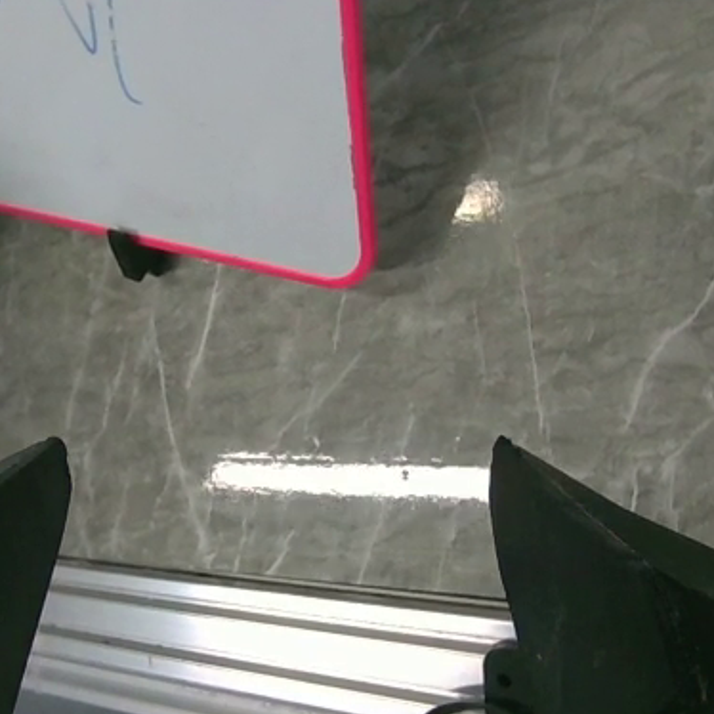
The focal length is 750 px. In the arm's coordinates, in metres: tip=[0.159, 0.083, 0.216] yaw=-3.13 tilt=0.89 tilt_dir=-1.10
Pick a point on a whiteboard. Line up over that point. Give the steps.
Whiteboard: at (147, 75)
Going straight down, the gripper lands at: (526, 366)
Error right in the picture ≈ -0.143 m
Error up in the picture ≈ 0.125 m
Picture right, in the arm's axes = (cos(yaw), sin(yaw)) = (cos(-3.13), sin(-3.13)) = (-1.000, -0.012)
Picture up, in the arm's axes = (-sin(yaw), cos(yaw)) = (0.012, -1.000)
Move = error right × picture right + error up × picture up = -0.143 × (-1.000, -0.012) + 0.125 × (0.012, -1.000) = (0.144, -0.123) m
Goal = tip + move = (0.159, 0.083) + (0.144, -0.123) = (0.303, -0.040) m
Distance to move = √(0.144² + (-0.123)²) = 0.189 m
Already lined up (within 0.02 m)? 0.189 ≥ 0.02, so no
